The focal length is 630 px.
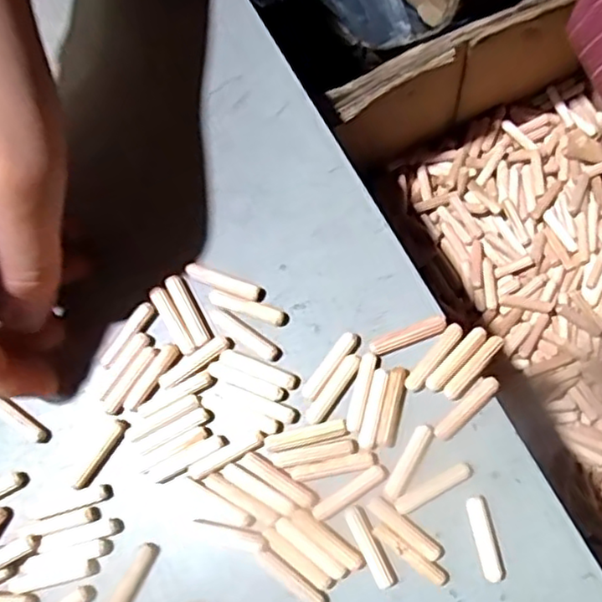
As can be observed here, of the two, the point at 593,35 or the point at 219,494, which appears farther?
the point at 593,35

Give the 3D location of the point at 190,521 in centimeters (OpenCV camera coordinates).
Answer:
(-4.0, 8.0, 22.5)

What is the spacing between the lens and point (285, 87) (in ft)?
0.88

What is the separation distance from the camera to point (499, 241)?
0.36m

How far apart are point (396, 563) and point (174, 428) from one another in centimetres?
9.4

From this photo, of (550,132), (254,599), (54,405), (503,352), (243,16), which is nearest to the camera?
(254,599)

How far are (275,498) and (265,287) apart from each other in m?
0.08

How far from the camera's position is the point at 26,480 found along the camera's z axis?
23.6cm

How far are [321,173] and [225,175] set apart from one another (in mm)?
38

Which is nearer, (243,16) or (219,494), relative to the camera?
(219,494)

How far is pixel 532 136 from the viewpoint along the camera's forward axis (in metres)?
0.39

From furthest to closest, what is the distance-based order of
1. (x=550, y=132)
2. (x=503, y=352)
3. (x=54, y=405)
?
(x=550, y=132), (x=503, y=352), (x=54, y=405)

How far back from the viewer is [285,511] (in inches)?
8.61

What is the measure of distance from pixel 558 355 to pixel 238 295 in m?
0.19

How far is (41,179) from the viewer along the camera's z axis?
191mm

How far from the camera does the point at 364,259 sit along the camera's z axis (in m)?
0.24

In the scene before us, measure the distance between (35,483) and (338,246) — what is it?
14.4 cm

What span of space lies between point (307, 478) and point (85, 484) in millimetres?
82

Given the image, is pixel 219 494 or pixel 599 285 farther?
pixel 599 285

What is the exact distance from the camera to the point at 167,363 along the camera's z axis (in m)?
0.24

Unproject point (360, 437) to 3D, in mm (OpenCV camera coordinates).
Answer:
(22, 50, 223)

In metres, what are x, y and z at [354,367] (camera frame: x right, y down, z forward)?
(0.020, 0.025, 0.230)

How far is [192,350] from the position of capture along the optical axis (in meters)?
0.24
